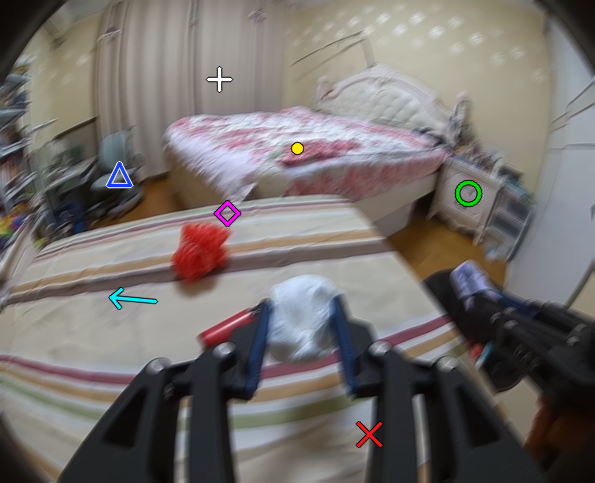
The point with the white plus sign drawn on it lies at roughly 2.09 m from the camera.
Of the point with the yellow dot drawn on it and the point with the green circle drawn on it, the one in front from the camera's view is the point with the yellow dot drawn on it.
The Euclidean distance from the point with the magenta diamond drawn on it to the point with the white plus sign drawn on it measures 2.78 m.
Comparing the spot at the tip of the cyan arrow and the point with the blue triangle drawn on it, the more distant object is the point with the blue triangle drawn on it.
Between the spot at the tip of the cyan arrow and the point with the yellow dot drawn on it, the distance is 0.72 m.
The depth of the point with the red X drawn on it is 0.12 m.
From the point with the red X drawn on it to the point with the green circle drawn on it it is 1.88 m.
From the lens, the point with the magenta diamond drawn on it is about 0.38 m away.
